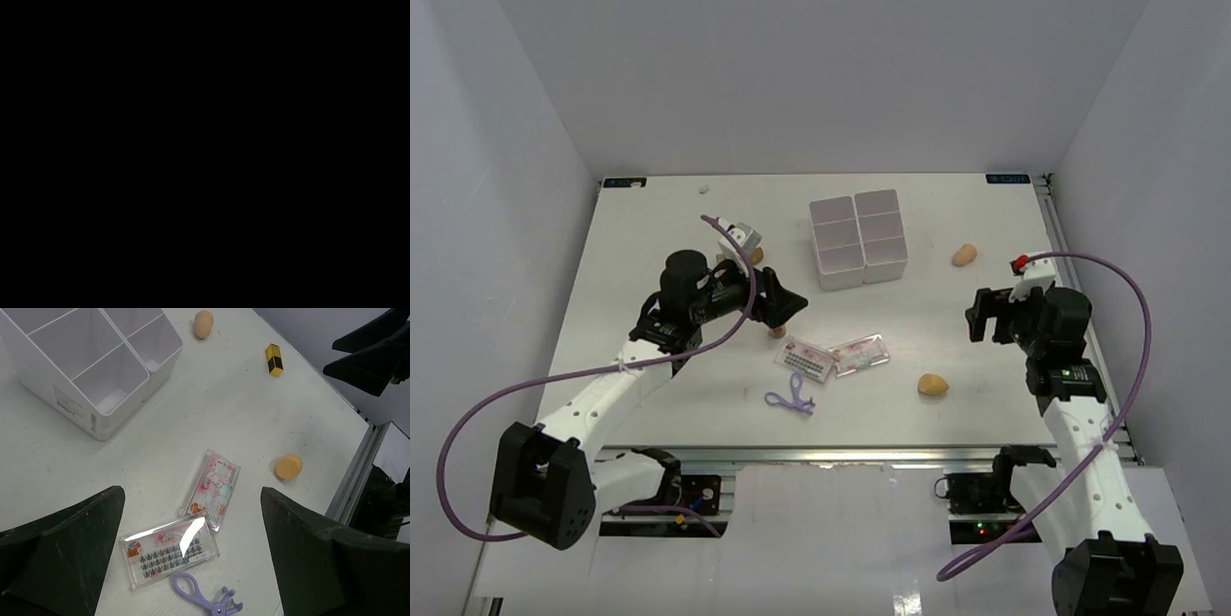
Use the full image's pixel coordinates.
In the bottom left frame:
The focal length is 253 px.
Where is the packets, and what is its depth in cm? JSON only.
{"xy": [170, 550], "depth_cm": 32.3}
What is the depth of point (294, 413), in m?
0.536
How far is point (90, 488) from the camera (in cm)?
32.3
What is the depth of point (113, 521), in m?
0.136
